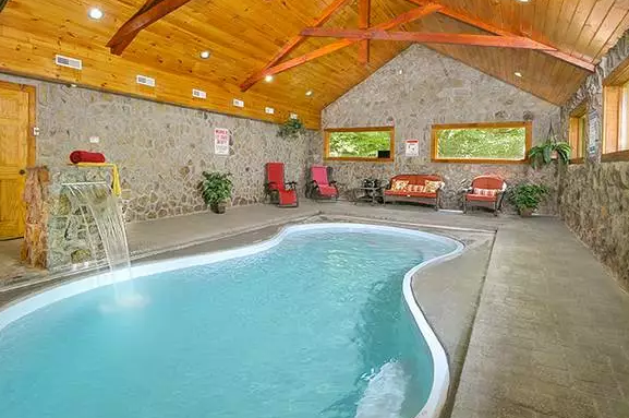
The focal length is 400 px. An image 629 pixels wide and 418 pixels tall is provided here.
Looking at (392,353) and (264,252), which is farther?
(264,252)

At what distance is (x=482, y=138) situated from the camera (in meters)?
10.1

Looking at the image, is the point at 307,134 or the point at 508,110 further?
the point at 307,134

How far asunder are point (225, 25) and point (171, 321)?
4810 millimetres

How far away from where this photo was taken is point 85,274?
3.56 meters

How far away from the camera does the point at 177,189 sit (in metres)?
7.22

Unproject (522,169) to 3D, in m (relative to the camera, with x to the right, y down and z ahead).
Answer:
(4.47, -0.89, 9.53)

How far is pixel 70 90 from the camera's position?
5.23m

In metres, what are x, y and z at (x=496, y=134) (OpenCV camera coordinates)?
(4.12, -1.75, 9.94)

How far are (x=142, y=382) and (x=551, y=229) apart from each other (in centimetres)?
687

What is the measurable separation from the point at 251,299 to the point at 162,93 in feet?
14.1

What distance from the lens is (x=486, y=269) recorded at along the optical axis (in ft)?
14.6

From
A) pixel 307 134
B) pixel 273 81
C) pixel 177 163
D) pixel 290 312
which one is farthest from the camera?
pixel 307 134

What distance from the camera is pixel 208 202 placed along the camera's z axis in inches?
311

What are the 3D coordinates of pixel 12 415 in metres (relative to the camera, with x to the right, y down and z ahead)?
(-1.60, 1.09, 1.91)

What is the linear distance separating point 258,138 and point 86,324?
279 inches

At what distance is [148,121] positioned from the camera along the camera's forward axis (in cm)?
650

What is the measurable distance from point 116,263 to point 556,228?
273 inches

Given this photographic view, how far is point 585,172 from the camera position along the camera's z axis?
626 cm

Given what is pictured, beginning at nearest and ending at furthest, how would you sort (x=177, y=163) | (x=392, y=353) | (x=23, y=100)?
(x=392, y=353), (x=23, y=100), (x=177, y=163)

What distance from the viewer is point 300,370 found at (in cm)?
273

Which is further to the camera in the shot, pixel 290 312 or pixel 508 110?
pixel 508 110

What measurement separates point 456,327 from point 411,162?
8.09 meters
